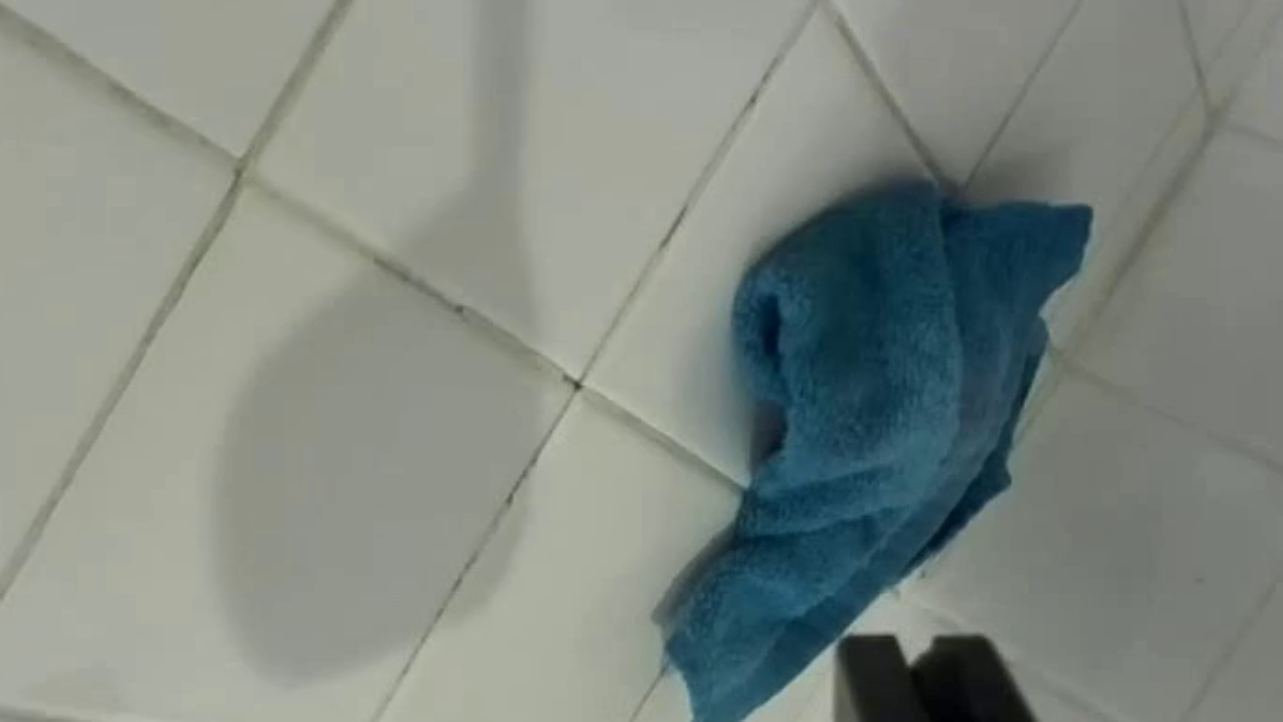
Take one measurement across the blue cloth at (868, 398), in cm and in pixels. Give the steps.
Actual span ≈ 16.6 cm
Edges: (767, 705), (940, 182)
Apparent span = √((940 − 767)² + (705 − 182)²) = 551 px
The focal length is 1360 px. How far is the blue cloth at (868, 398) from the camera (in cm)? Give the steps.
Distance = focal length × actual span / apparent span = 1360 × 16.6 / 551 = 41.0 cm
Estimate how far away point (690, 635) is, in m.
0.405
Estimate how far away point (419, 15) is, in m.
0.255
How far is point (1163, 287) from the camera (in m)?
0.513
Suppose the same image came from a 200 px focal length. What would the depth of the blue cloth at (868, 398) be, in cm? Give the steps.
Distance = focal length × actual span / apparent span = 200 × 16.6 / 551 = 6.0 cm
